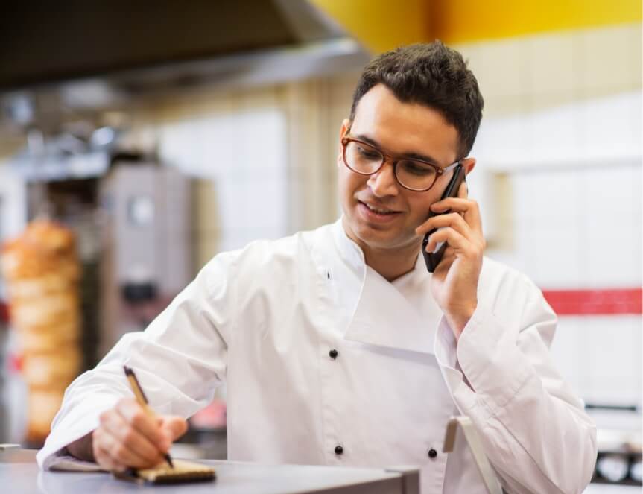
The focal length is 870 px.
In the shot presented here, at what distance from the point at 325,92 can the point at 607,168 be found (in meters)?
1.32

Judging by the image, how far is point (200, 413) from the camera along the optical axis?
3609 mm

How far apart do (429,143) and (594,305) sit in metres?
2.19

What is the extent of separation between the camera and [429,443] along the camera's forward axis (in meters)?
1.45

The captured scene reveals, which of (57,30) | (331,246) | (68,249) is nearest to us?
(331,246)

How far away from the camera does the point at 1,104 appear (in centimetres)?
378

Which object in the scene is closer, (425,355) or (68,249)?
(425,355)

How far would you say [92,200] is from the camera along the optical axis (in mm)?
4242

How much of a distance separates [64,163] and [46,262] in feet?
1.72

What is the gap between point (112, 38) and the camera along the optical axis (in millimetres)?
3213

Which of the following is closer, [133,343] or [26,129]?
[133,343]

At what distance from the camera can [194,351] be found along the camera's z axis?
149 cm

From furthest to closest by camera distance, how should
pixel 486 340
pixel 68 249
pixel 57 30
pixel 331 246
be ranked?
pixel 68 249 > pixel 57 30 > pixel 331 246 > pixel 486 340

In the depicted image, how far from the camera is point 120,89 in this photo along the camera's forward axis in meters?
3.94

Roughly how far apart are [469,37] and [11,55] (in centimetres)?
182

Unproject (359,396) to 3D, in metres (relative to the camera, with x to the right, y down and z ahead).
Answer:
(0.06, 0.25, 1.46)

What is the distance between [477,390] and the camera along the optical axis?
1354 millimetres

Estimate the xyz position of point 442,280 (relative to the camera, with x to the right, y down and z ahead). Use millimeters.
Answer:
(203, 56, 1467)

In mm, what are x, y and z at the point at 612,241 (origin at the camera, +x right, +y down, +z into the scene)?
(1130, -23, 3391)

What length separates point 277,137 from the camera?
407cm

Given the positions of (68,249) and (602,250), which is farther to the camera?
(68,249)

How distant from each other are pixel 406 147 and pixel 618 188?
2.19 m

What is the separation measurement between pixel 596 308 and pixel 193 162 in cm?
204
